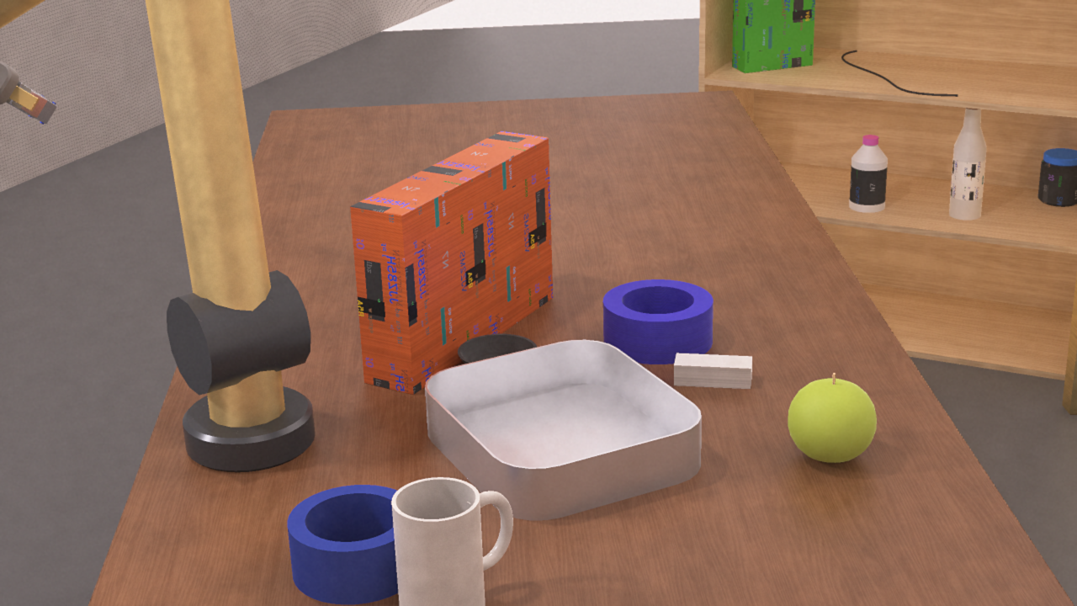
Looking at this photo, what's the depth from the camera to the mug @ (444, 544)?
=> 1.15 meters.
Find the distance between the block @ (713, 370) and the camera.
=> 1.55 meters.
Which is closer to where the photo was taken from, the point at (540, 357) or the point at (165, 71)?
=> The point at (165, 71).
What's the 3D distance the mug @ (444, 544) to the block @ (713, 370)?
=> 0.48 meters.
